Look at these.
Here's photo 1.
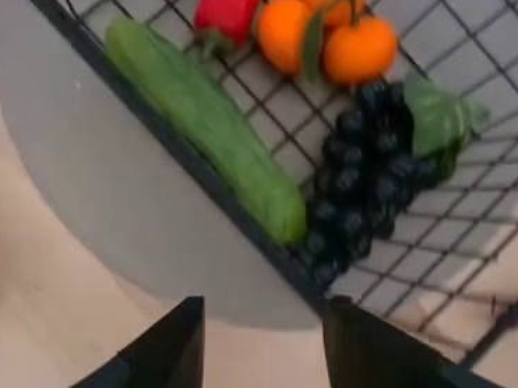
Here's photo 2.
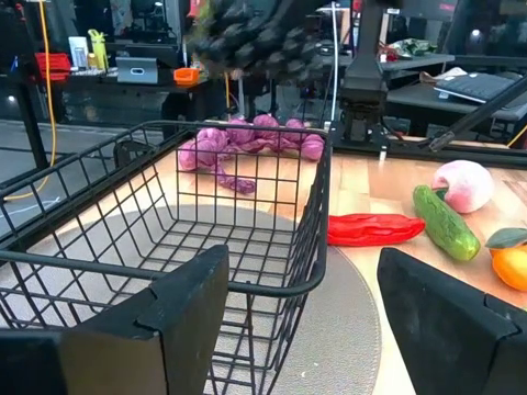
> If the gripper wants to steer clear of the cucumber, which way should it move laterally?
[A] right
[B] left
B
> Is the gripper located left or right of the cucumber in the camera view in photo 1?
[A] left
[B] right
B
